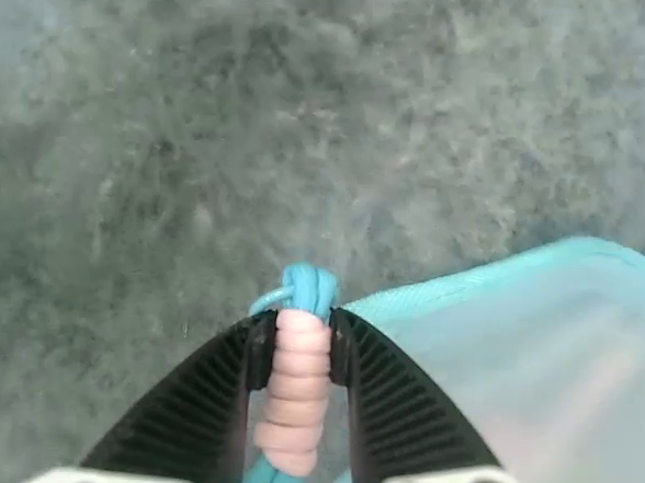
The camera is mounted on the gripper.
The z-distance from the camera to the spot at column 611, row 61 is 17.4 cm.
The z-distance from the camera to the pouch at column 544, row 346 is 18.7 cm.
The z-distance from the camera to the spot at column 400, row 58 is 16.8 cm.
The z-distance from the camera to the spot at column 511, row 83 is 17.2 cm.
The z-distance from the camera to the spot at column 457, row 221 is 17.9 cm.
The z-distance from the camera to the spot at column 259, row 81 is 16.6 cm.
